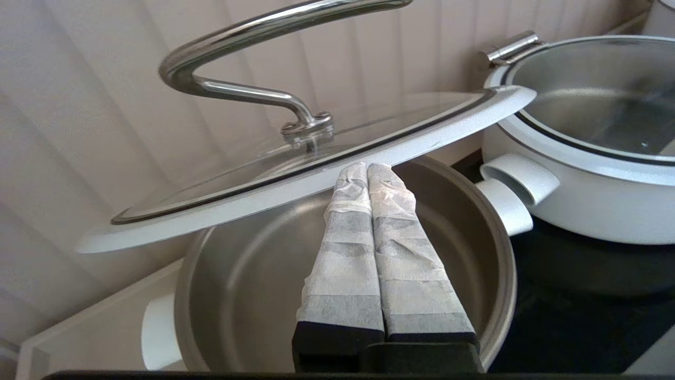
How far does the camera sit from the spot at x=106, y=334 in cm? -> 44.5 cm
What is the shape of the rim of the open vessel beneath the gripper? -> Round.
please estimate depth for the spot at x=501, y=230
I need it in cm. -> 31.4 cm
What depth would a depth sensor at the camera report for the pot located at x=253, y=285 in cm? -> 41.7 cm
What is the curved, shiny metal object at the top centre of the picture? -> It is the handle of a lid.
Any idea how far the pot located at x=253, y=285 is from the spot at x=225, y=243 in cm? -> 6.4 cm
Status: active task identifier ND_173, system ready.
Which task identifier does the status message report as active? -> ND_173
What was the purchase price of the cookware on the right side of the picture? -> The price cannot be determined from the photo.
